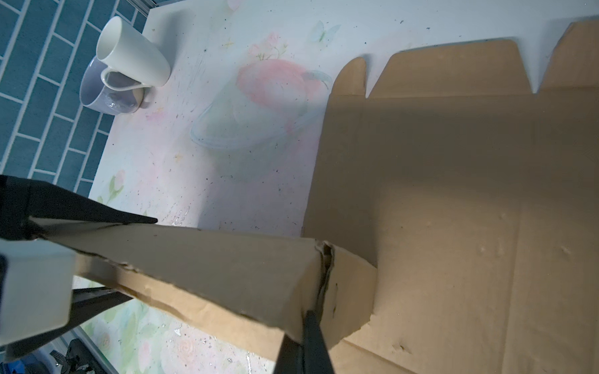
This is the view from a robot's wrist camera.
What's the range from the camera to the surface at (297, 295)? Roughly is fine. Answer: Approx. 80 mm
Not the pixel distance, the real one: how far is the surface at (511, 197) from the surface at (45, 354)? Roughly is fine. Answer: Approx. 856 mm
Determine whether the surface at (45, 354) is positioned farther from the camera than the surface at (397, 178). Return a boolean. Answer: True
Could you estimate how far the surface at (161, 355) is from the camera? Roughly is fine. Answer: Approx. 353 mm
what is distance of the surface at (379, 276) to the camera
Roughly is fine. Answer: Approx. 240 mm
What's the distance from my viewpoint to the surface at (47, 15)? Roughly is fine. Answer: Approx. 498 mm
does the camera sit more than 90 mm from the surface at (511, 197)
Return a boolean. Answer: True
